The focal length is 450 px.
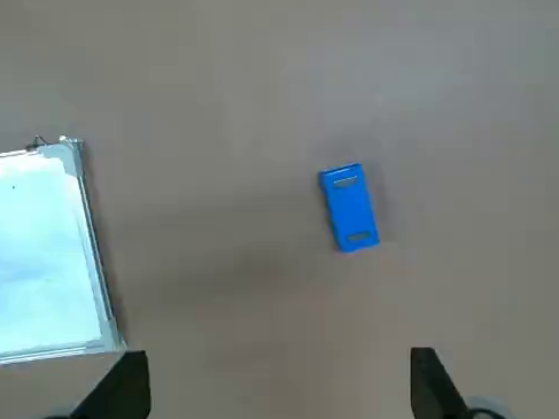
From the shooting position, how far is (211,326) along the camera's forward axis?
2.096 feet

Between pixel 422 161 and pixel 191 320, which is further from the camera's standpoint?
pixel 191 320

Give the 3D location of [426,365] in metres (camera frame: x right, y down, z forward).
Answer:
(0.041, 0.044, 0.123)

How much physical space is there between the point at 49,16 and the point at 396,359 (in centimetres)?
65.6

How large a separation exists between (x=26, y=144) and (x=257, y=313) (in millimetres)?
389

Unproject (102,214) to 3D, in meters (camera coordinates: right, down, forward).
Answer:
(-0.241, 0.006, 0.624)

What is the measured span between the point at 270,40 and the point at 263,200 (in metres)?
0.208

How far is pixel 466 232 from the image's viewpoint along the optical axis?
0.585 meters

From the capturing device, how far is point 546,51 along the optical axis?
0.536 metres

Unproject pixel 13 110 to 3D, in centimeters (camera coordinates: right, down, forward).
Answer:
(-35.5, -13.2, 61.0)

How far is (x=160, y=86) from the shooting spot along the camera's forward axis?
587mm

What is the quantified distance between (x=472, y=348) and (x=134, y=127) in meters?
0.554

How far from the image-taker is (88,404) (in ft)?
0.364

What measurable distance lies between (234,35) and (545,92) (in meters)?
0.408

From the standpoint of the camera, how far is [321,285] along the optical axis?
0.615 m

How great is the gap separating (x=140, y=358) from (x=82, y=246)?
543 mm

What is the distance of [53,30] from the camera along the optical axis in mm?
586

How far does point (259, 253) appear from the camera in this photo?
0.615m

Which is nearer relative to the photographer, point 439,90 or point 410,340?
point 439,90

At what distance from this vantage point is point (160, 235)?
2.042ft
